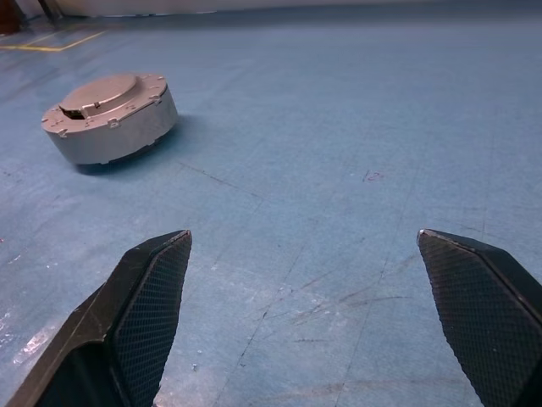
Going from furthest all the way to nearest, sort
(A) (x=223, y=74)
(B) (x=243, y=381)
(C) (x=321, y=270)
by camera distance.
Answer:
(A) (x=223, y=74), (C) (x=321, y=270), (B) (x=243, y=381)

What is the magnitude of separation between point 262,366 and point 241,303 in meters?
0.032

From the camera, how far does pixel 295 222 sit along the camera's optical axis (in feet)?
0.658

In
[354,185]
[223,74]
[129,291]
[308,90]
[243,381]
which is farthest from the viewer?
[223,74]

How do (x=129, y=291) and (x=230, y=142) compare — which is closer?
(x=129, y=291)

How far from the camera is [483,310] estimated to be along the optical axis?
7.1 centimetres

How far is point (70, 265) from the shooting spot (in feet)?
0.659

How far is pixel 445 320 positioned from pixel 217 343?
0.322 ft

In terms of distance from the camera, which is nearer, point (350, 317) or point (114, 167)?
point (350, 317)

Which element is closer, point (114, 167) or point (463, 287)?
point (463, 287)

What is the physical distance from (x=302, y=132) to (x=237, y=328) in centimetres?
18.1

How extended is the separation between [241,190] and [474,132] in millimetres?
175

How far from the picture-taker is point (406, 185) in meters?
0.210

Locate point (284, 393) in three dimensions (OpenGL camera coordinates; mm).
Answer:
(7, -74, -131)

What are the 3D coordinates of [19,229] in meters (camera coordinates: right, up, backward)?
(-0.178, -0.018, -0.237)

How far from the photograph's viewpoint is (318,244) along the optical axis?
185mm

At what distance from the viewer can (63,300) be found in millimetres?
182

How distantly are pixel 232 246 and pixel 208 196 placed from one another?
5.4 cm

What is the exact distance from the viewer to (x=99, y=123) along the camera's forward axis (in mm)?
257

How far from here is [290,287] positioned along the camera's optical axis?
166 millimetres

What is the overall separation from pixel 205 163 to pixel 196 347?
0.155 metres

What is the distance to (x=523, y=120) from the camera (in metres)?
0.244

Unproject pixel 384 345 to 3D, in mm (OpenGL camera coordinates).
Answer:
(48, -58, -137)
